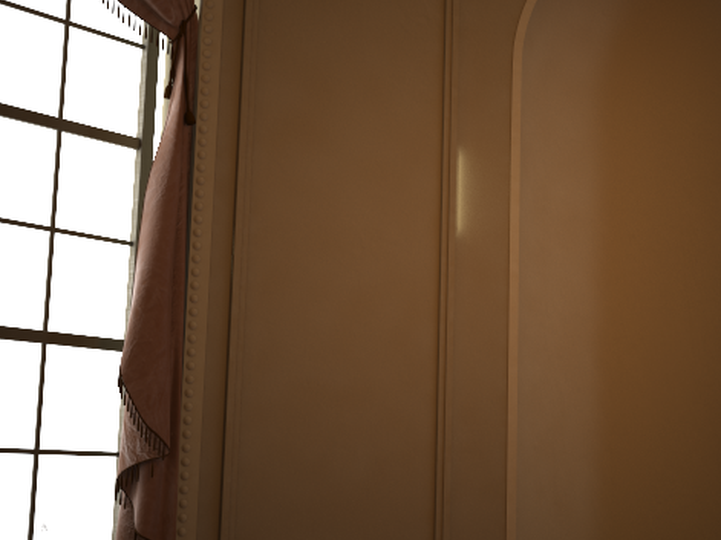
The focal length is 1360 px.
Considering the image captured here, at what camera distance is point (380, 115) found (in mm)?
4273

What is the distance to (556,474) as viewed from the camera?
15.0 ft

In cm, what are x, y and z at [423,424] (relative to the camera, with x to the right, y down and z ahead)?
(19, 47, 416)

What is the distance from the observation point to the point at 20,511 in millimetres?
3828

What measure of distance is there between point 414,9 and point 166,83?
0.82m

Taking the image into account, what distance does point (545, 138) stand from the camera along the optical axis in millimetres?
4714

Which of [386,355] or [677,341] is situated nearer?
[386,355]

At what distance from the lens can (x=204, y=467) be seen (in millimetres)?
3933

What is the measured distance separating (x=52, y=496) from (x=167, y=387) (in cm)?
46

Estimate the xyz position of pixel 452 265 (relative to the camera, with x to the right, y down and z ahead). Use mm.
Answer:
(288, -14, 4232)

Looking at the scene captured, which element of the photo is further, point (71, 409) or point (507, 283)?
point (507, 283)

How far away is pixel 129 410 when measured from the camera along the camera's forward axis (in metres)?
3.86

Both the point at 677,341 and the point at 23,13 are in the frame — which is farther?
the point at 677,341

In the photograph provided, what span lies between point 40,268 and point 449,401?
4.16 ft

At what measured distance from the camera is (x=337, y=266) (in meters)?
4.16

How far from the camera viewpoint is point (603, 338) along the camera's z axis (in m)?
4.73

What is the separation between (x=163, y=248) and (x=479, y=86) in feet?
3.89

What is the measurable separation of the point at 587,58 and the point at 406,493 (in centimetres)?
174

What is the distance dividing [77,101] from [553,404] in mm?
1847

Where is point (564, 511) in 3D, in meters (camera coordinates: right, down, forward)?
(0.69, 0.82, 4.58)

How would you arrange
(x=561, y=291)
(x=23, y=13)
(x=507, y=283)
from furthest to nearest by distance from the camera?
(x=561, y=291) > (x=507, y=283) > (x=23, y=13)

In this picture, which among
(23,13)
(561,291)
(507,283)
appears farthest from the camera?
(561,291)

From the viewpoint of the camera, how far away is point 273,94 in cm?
417
